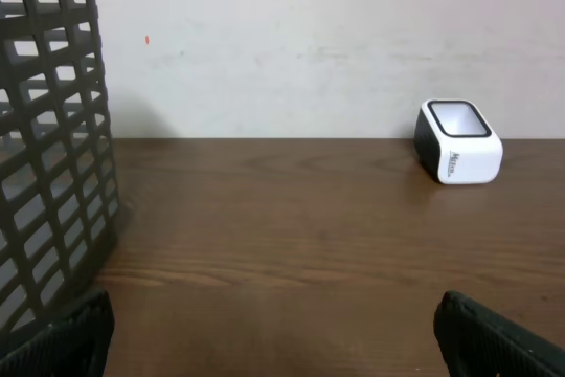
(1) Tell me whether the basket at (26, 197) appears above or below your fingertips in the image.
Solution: Above
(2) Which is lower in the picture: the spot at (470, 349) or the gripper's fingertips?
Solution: The spot at (470, 349)
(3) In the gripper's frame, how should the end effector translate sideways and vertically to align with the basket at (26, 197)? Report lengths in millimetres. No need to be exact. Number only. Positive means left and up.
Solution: [151, -24]
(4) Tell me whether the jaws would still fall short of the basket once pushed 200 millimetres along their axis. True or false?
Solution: False
